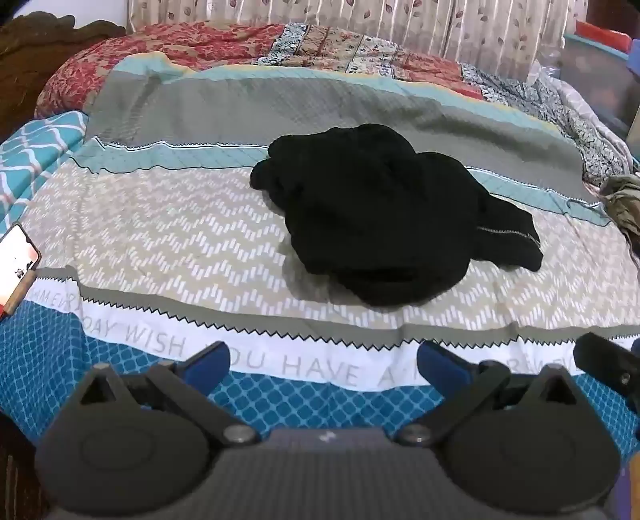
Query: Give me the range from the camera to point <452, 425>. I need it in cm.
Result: 6.1
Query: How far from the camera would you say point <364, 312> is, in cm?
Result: 25.3
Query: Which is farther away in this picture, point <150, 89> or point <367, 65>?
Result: point <367, 65>
